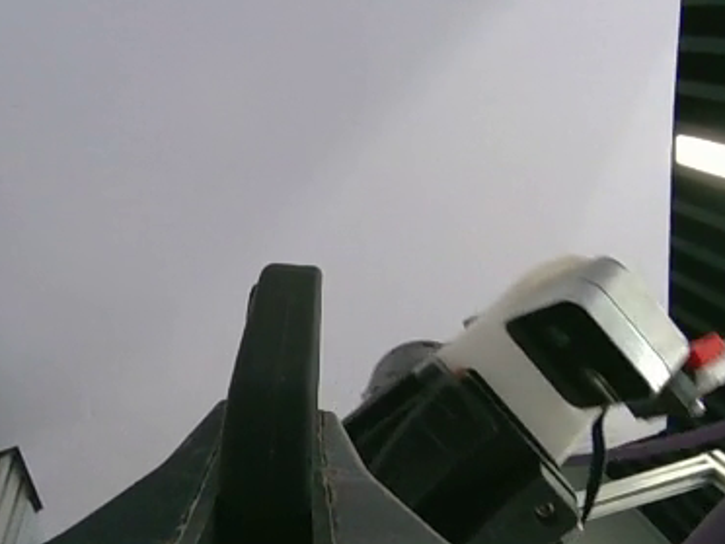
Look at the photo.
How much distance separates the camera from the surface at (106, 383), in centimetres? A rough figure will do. 89 centimetres
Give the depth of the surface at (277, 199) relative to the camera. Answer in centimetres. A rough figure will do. 89 centimetres
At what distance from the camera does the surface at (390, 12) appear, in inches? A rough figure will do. 34 inches
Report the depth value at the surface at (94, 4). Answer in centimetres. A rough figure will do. 77 centimetres
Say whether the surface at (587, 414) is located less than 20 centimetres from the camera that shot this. no
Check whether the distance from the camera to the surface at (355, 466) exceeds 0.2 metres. no
